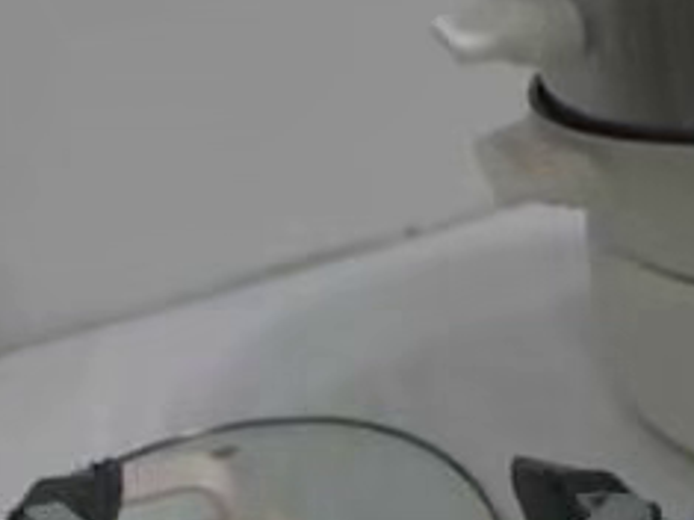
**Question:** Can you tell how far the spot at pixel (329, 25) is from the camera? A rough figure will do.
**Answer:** 68 cm

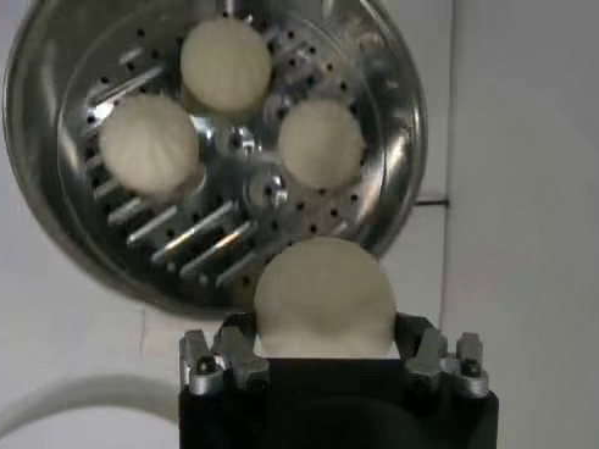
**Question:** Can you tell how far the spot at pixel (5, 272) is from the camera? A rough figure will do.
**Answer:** 43 cm

